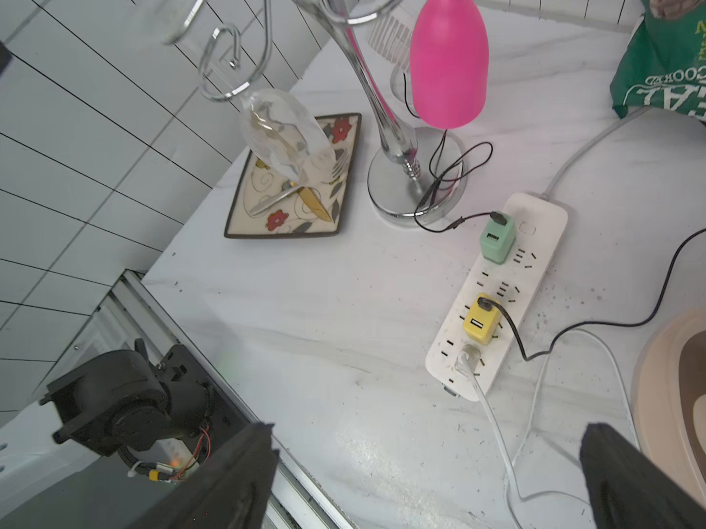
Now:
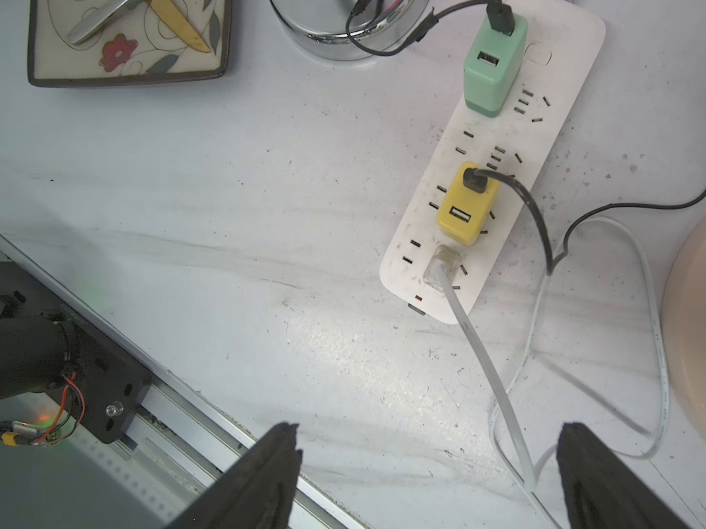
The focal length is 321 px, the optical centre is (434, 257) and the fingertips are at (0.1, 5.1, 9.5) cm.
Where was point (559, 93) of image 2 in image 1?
[541, 251]
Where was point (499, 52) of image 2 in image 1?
[498, 233]
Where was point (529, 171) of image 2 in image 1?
[524, 298]
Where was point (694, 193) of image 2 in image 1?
[644, 316]
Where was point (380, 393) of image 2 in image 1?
[421, 458]
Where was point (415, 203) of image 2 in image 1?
[450, 316]
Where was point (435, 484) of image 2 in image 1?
out of view
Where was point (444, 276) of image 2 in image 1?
[468, 365]
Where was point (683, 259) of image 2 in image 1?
[639, 364]
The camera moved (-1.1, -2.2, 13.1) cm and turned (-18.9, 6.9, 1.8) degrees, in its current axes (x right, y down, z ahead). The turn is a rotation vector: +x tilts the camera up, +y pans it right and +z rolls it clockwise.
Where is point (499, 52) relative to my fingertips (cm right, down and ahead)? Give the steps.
Match in image 1: (498, 233)
Lens distortion: small, but non-square pixels can throw off triangulation
Depth ≈ 19.6 cm
Right of the camera ≈ 4.0 cm
Down from the camera ≈ -11.7 cm
From the fingertips = (right, down, depth) − fingertips = (4.0, -11.7, 19.6) − (0.1, 5.1, 9.5) = (3.9, -16.8, 10.1) cm
Between the fingers? no
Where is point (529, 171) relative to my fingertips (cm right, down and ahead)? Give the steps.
Match in image 1: (524, 298)
Lens distortion: small
Corrected for the turn = (524, 298) rotated by (18.9, -6.9, -1.8) degrees = (484, 189)
Disparity in x = 484 − 529 = -45 px
Pixels from centre = 484 − 434 = 50 px
Depth = (focal length × move right − pixels from centre × move ahead) / disparity = (321 × (-1.1) − 50 × 13.1) / (-45) = (-353.1 − 655) / (-45) = -1008.1 / (-45) = 22.4 cm
Right of the camera ≈ 6.7 cm
Down from the camera ≈ -5.6 cm
From the fingertips = (right, down, depth) − fingertips = (6.7, -5.6, 22.4) − (0.1, 5.1, 9.5) = (6.6, -10.7, 12.9) cm
Between the fingers? no
